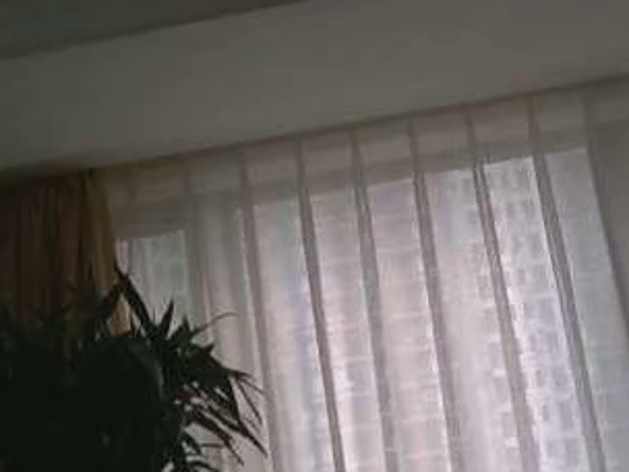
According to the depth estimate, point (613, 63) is 2.32 m from the camera.
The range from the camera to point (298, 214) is 2.66 m.
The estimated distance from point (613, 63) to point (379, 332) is 1.05 m.
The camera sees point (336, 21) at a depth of 1.95 m.
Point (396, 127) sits 2.67 m from the camera.
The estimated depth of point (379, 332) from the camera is 2.48 m.
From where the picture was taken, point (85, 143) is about 2.47 m away.
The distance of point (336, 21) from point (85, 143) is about 0.89 m.
